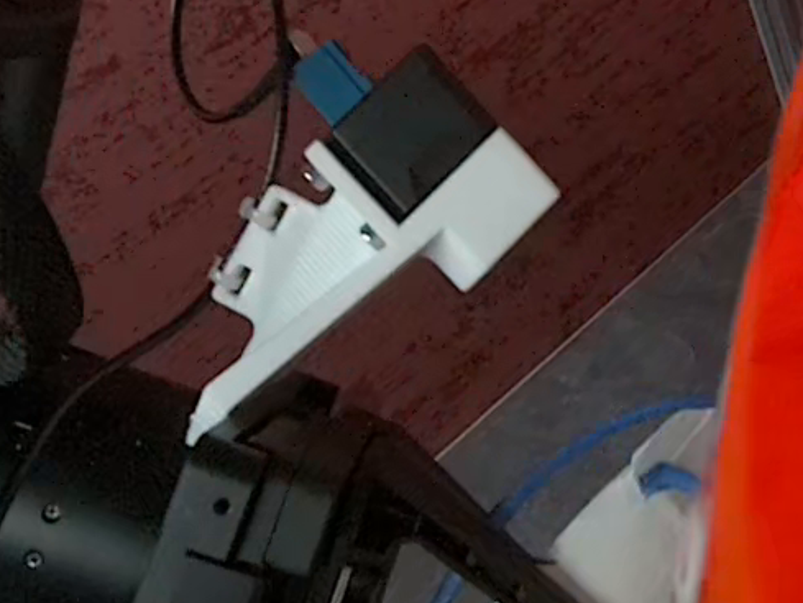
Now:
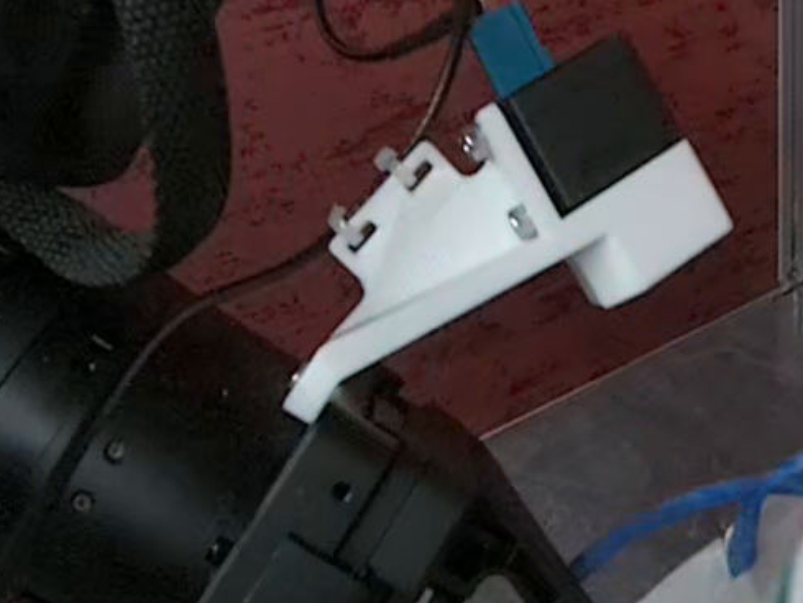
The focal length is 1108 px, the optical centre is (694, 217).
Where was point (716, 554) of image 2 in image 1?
[627, 480]
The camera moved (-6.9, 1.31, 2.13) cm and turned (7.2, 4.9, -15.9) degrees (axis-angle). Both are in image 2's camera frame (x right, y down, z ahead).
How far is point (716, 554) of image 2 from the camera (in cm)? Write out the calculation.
In image 1: (627, 480)
Lens distortion: small, but non-square pixels can throw off triangulation
Depth ≈ 25.1 cm
